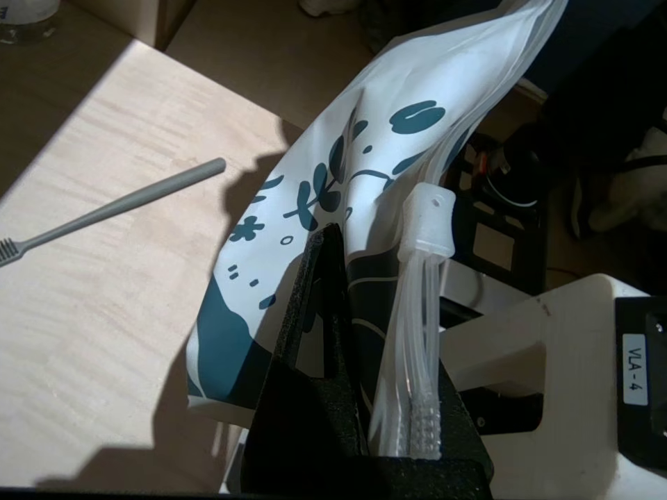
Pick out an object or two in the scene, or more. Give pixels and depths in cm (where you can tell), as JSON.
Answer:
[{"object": "white zip slider", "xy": [431, 219]}, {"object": "grey toothbrush", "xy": [100, 212], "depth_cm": 29.9}]

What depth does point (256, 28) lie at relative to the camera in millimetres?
1438

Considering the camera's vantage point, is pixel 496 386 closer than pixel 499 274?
Yes

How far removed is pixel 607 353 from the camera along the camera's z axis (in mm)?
267

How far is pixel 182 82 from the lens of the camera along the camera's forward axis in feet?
1.22

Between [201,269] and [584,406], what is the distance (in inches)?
10.04

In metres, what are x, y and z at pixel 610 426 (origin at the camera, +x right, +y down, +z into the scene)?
(0.145, 0.093, 0.245)

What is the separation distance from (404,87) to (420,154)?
0.02 m

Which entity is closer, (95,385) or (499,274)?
(95,385)

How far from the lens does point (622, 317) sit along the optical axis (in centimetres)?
27.0

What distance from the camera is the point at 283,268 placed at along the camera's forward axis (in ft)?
0.41

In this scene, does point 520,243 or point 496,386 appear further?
point 520,243

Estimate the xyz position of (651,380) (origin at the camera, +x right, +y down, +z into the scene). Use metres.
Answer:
(0.166, 0.068, 0.245)

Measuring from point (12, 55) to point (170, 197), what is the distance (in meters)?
0.16

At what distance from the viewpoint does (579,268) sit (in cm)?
162.5

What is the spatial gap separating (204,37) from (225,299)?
1420 millimetres

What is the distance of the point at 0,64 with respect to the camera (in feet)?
1.03

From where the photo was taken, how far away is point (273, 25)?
1477 mm
